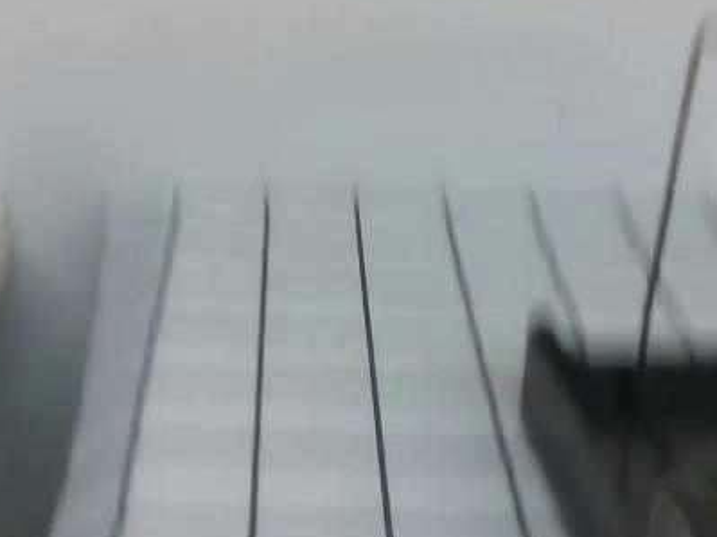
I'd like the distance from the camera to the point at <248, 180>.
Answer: It's roughly 62.6 cm from the lens.
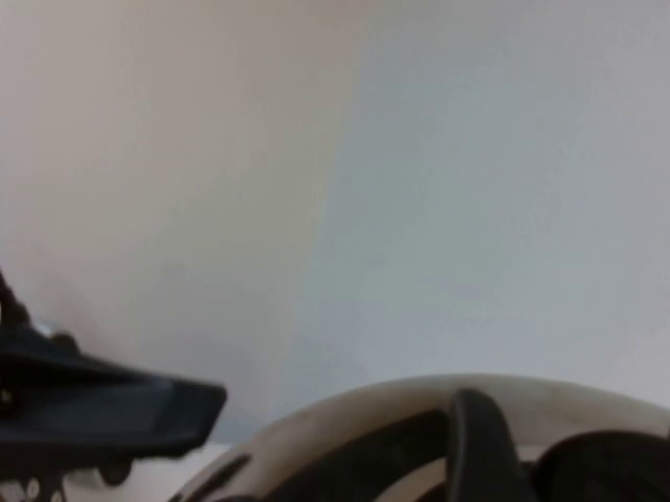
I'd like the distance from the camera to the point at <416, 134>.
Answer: It's roughly 60.1 cm from the lens.
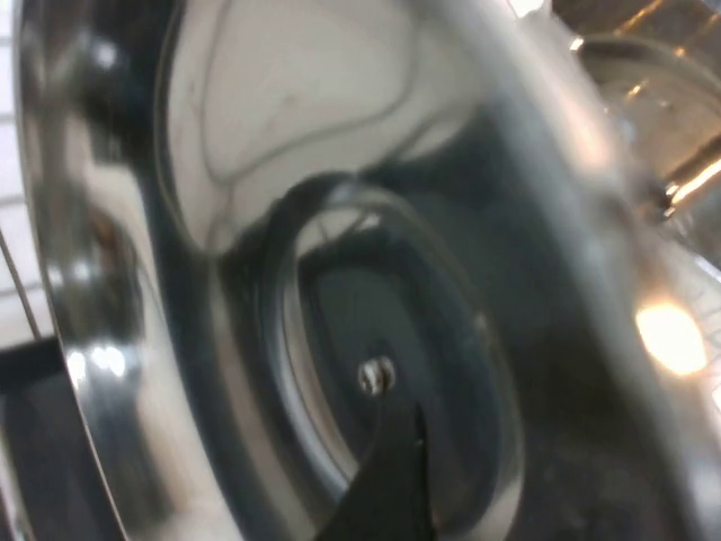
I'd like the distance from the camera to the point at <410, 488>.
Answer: It's roughly 8.2 cm from the lens.
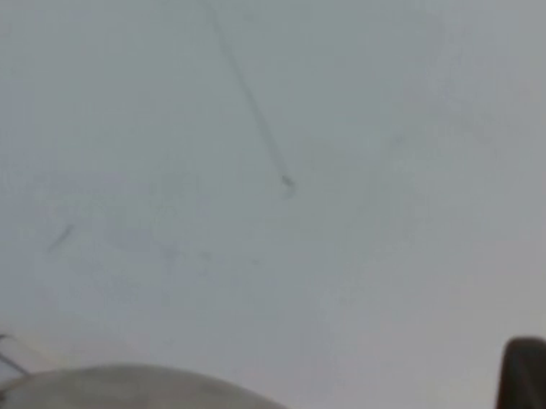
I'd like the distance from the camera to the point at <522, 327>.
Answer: It's roughly 42.1 cm from the lens.
